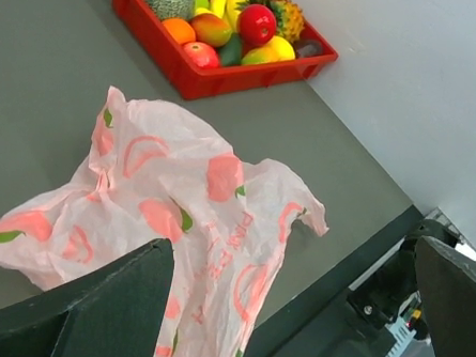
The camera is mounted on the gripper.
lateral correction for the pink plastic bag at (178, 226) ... left
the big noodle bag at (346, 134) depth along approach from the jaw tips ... no big noodle bag in this image
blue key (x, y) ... not in frame
